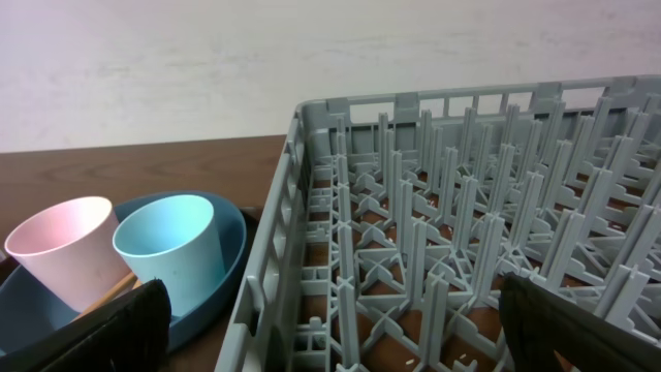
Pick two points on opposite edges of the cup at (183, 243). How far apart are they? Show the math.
Physical size: about 7.0 cm
Edge pixels: (139, 279), (213, 220)
Size in the image = sqrt((213 - 139)^2 + (279 - 220)^2) = 95 px
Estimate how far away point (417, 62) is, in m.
0.537
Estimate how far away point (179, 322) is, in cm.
23.3
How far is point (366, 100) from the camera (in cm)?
44.3
